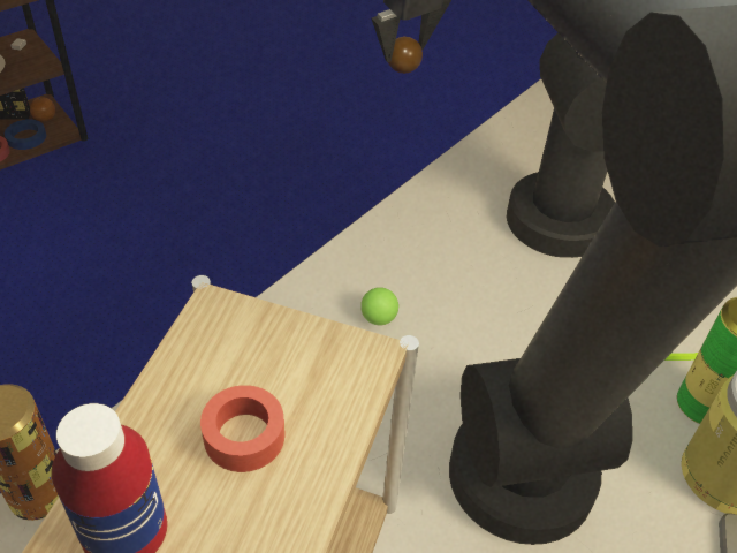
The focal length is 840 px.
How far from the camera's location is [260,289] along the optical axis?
2.01 m

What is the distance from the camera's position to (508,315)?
90.3 centimetres

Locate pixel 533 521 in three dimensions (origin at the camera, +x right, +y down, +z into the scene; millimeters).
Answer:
(136, 203, 701)

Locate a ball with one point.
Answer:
[405,55]

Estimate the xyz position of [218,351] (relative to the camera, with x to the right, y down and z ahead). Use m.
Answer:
(-0.102, 0.051, 0.562)

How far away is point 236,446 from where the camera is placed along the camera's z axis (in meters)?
0.49

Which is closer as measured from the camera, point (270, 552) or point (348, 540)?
point (270, 552)

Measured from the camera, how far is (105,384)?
1.80 metres

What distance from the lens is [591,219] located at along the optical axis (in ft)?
3.15

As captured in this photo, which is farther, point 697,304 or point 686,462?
point 686,462

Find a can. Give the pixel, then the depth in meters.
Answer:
(730,349), 0.739 meters

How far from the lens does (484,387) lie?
65.7 centimetres

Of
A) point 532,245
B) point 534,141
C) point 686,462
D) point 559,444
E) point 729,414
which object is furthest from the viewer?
point 534,141

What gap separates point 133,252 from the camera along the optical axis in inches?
81.84

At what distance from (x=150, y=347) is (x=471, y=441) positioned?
1301 millimetres

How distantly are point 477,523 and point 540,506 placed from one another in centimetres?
5.8

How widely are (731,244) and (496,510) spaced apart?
1.250ft

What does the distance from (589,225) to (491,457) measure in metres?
0.39

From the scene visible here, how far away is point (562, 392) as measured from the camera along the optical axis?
0.57 metres
